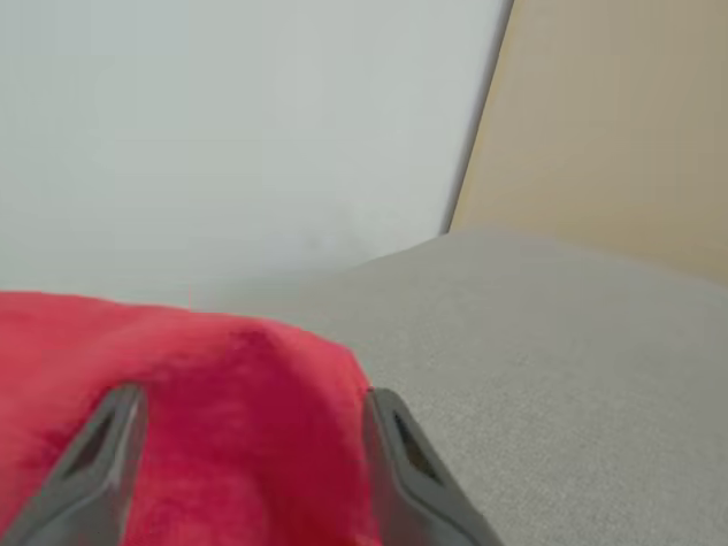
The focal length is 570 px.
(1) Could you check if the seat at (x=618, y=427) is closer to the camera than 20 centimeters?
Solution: No.
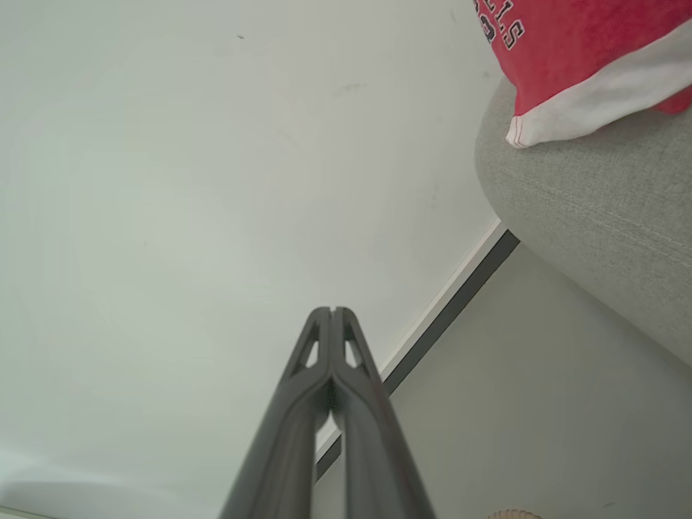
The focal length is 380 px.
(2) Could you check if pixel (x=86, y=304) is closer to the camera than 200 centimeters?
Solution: Yes.
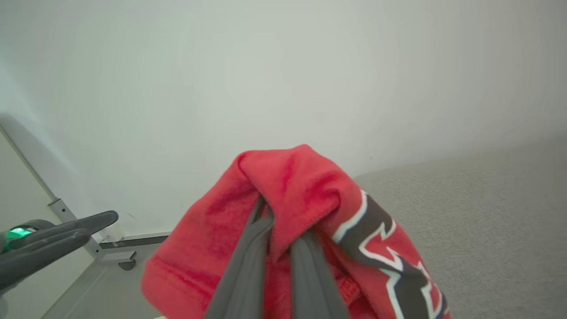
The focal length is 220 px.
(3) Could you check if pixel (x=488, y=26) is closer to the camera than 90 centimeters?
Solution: Yes.
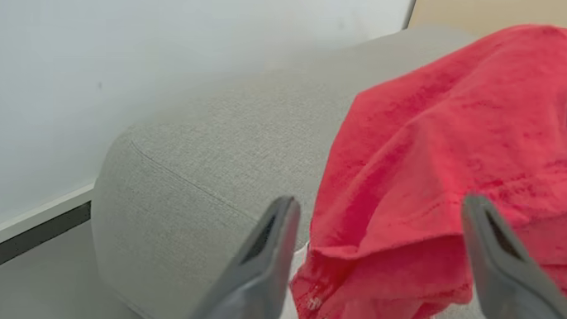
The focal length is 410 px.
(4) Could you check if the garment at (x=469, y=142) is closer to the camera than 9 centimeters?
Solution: No.
